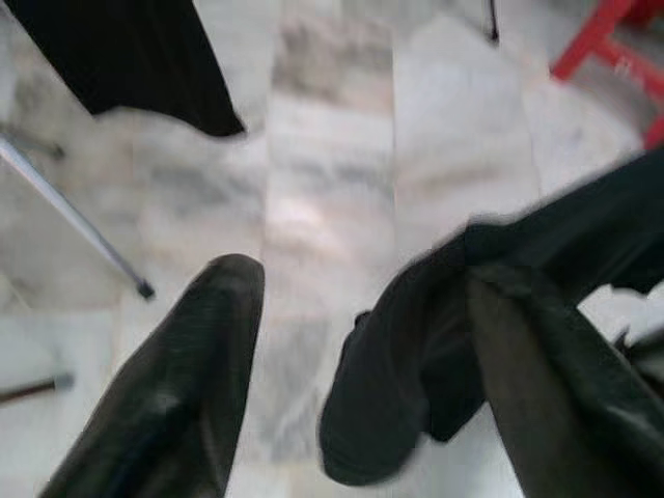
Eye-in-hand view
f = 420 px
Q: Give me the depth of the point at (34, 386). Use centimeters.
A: 69 centimeters from the camera.
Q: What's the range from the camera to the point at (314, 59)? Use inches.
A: It's 42 inches away.
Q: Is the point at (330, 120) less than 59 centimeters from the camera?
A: No
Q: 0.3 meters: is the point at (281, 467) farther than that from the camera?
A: Yes
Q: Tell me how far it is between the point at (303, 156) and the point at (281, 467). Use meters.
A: Roughly 0.63 meters in a straight line.
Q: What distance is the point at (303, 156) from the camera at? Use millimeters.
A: About 946 millimeters from the camera.
